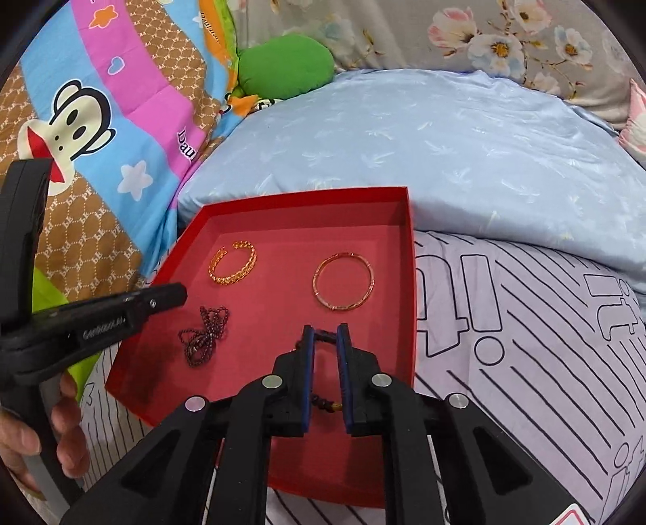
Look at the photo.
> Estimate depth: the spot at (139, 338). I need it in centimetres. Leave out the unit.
19.0
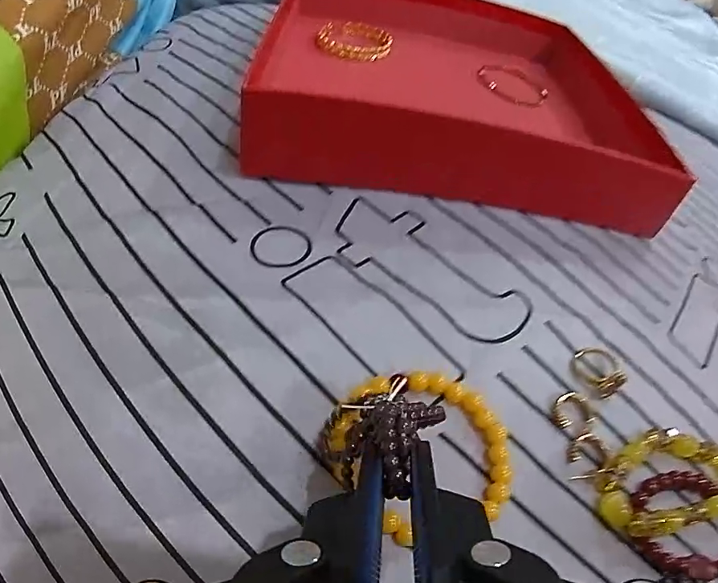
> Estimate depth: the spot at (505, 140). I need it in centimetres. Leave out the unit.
21.4
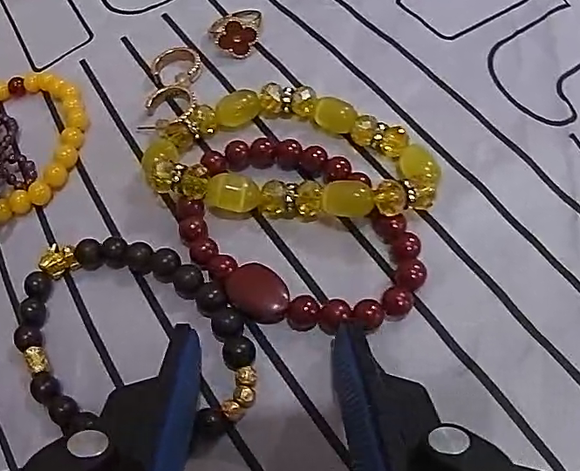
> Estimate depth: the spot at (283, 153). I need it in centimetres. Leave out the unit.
15.5
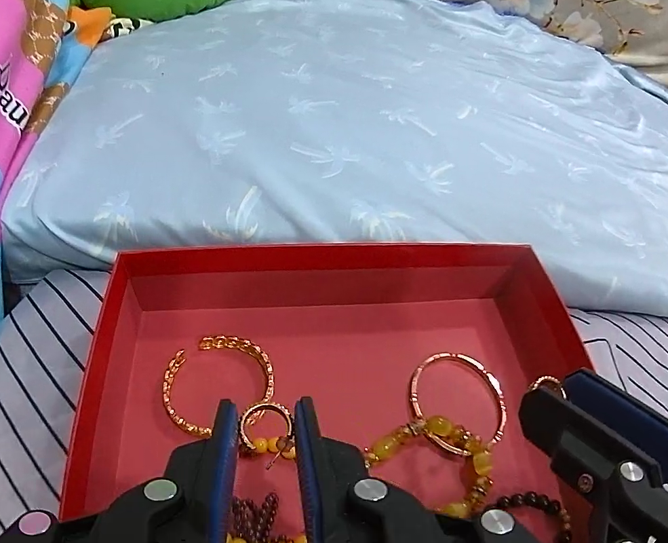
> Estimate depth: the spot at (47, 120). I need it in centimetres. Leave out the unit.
31.0
